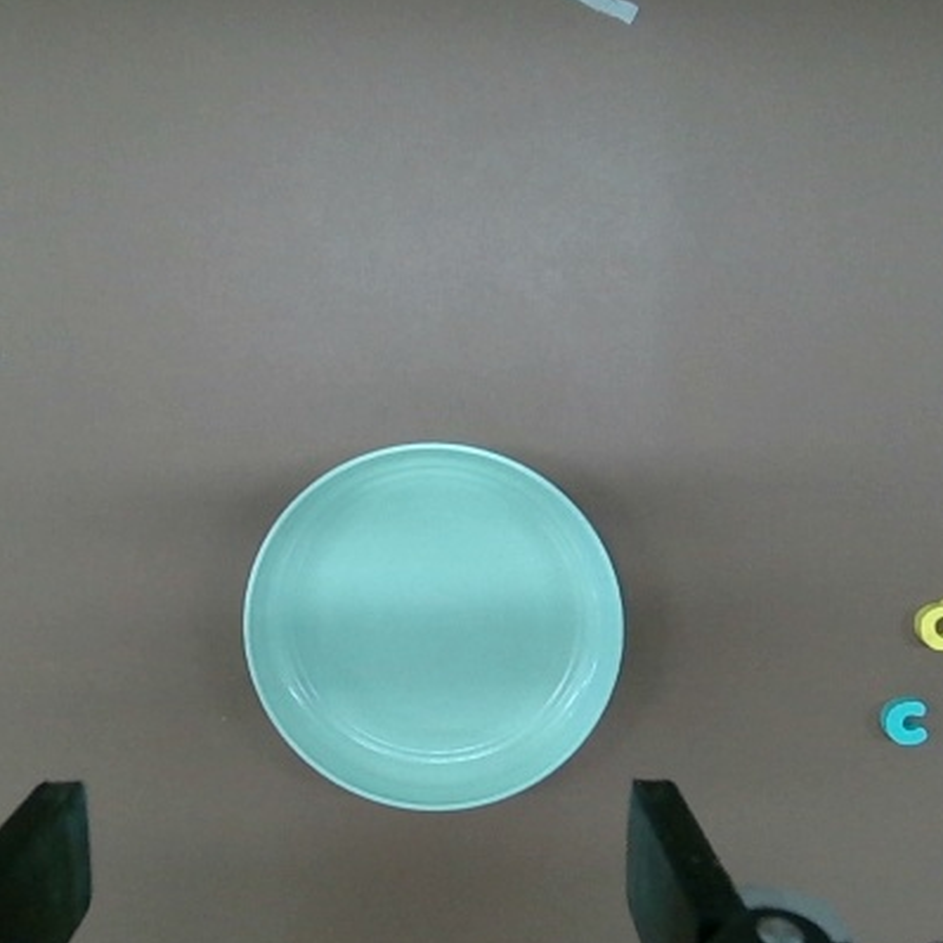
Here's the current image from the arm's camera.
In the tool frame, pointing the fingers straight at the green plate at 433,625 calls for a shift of 0.018 m right and 0.060 m down.
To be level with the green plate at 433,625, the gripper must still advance 0.331 m.
